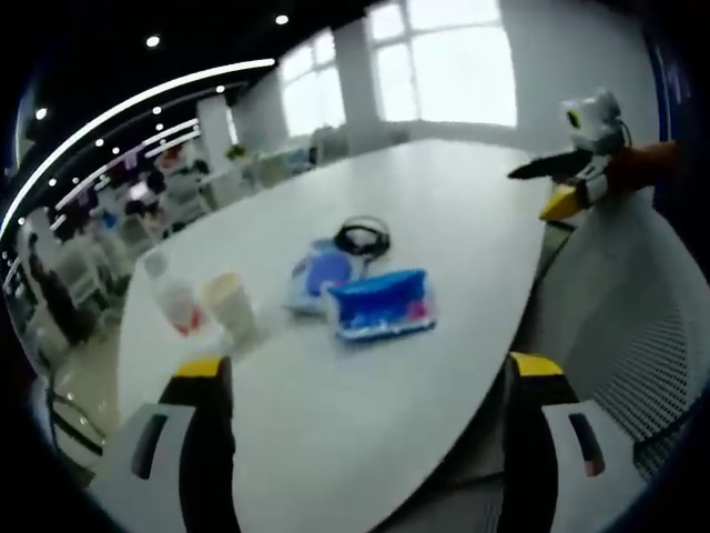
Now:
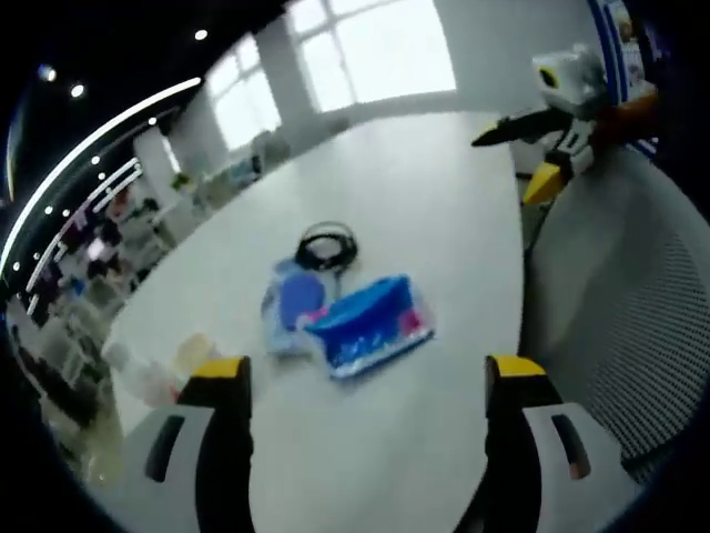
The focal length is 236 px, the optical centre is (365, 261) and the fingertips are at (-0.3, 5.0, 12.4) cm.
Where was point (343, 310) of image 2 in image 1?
[362, 285]
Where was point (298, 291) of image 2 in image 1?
[329, 266]
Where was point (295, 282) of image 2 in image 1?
[328, 259]
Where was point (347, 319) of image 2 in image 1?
[364, 292]
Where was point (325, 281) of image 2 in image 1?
[354, 263]
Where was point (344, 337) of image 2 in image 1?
[358, 307]
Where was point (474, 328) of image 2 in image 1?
[471, 329]
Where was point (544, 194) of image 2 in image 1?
[559, 213]
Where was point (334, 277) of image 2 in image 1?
[364, 262]
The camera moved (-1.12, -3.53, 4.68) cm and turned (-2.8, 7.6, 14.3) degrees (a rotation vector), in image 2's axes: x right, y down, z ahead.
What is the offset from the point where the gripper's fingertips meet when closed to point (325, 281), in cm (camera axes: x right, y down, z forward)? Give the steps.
In image 1: (354, 263)
Lens distortion: small
Corrected for the turn = (354, 263) rotated by (2.8, -7.6, -14.3) degrees = (322, 258)
Disparity in y = 258 − 281 = -23 px
Pixels from centre = 258 − 261 = -3 px
Depth = (focal length × move down − pixels from centre × move ahead) / disparity = (236 × (-3.53) − (-3) × 4.68) / (-23) = (-833.08 − (-14.04)) / (-23) = -819.04 / (-23) = 35.6 cm
Right of the camera = (x − centre x) × depth / focal length = (325 − 365) × 35.6 / 236 = -6.0 cm
Down from the camera = (y − centre y) × depth / focal length = (281 − 261) × 35.6 / 236 = 3.0 cm
Offset = (right, down, depth) − fingertips = (-6.0, 3.0, 35.6) − (-0.3, 5.0, 12.4) = (-5.7, -2.0, 23.2) cm
If I closed now, would that point be between the fingertips? no
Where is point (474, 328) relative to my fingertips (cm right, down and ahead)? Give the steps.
In image 1: (471, 329)
Lens distortion: too large to triangulate
Depth ≈ 24.2 cm
Right of the camera ≈ 12.5 cm
Down from the camera ≈ 7.6 cm
Offset = (right, down, depth) − fingertips = (12.5, 7.6, 24.2) − (-0.3, 5.0, 12.4) = (12.8, 2.6, 11.8) cm
If I closed now, would that point be between the fingertips? no
